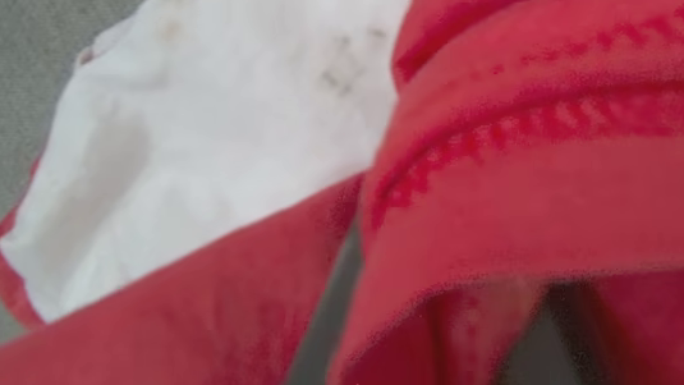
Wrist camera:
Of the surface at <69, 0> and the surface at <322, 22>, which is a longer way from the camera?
The surface at <69, 0>.
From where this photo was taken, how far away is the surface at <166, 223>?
13.5 centimetres.
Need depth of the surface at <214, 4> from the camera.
13.0 centimetres.
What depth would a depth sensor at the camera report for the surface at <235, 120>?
12.8 centimetres.
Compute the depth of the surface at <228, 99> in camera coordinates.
12.9 centimetres.
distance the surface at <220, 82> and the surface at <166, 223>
3.0 centimetres.
